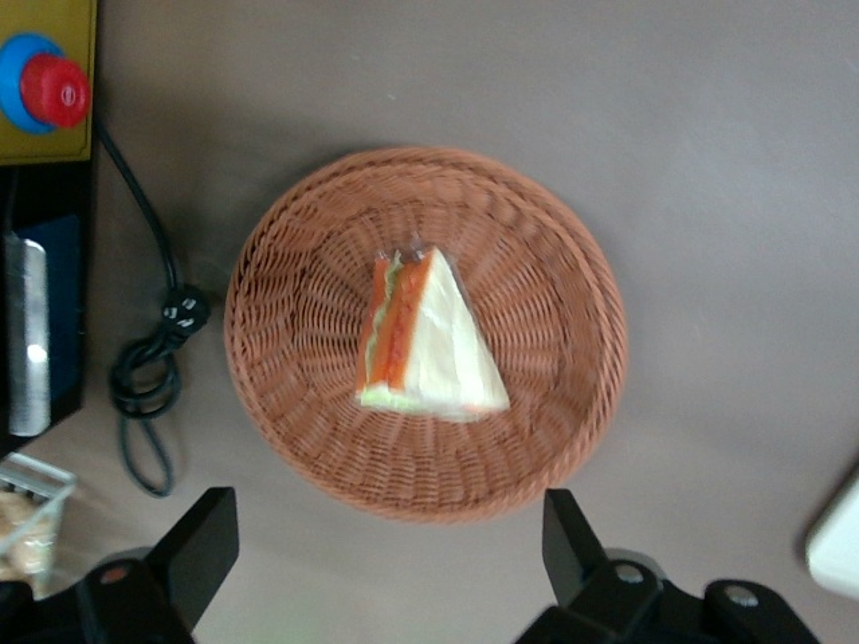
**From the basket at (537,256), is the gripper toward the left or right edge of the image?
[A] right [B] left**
B

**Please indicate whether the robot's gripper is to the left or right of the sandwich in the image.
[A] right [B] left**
B

